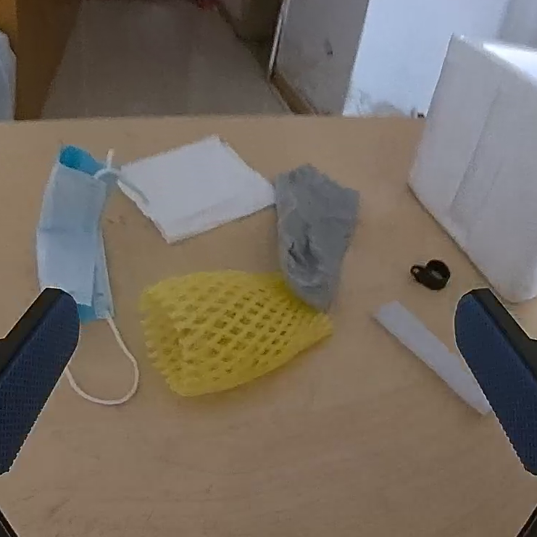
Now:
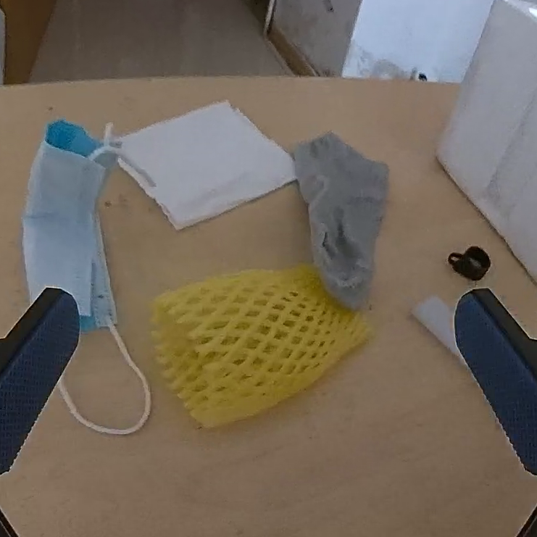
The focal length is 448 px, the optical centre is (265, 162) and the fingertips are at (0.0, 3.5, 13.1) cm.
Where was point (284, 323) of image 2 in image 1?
[249, 311]
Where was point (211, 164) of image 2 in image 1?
[200, 189]
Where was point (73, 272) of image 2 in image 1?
[78, 275]
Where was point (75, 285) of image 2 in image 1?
[79, 285]
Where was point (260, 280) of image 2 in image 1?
[232, 277]
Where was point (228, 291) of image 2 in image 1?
[204, 283]
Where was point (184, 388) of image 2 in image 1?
[165, 364]
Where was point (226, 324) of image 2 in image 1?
[199, 307]
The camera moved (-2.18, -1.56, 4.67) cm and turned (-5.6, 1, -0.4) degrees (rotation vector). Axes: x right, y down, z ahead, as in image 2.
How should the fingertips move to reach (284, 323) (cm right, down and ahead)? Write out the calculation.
In image 1: (249, 311)
Lens distortion: small
Without the rotation = (249, 311) rotated by (5.6, -1, 0.4) degrees = (241, 264)
Disparity in y = 264 − 323 = -59 px
Pixels from centre = 264 − 162 = 102 px
Depth = (focal length × move down − pixels from centre × move ahead) / disparity = (448 × (-1.56) − 102 × 4.67) / (-59) = (-698.88 − 476.34) / (-59) = -1175.22 / (-59) = 19.9 cm
Right of the camera ≈ 0.9 cm
Down from the camera ≈ 7.5 cm
Offset = (right, down, depth) − fingertips = (0.9, 7.5, 19.9) − (0.0, 3.5, 13.1) = (0.9, 4.0, 6.8) cm
Is that point where the fingertips would close? no
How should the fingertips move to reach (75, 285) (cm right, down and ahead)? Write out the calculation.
In image 1: (79, 285)
Lens distortion: large, but it has little effect on this depth
Without the rotation = (79, 285) rotated by (5.6, -1, 0.4) degrees = (73, 238)
Disparity in y = 238 − 285 = -47 px
Pixels from centre = 238 − 162 = 76 px
Depth = (focal length × move down − pixels from centre × move ahead) / disparity = (448 × (-1.56) − 76 × 4.67) / (-47) = (-698.88 − 354.92) / (-47) = -1053.8 / (-47) = 22.4 cm
Right of the camera ≈ -10.4 cm
Down from the camera ≈ 6.7 cm
Offset = (right, down, depth) − fingertips = (-10.4, 6.7, 22.4) − (0.0, 3.5, 13.1) = (-10.4, 3.2, 9.3) cm
Is that point where the fingertips would close? no
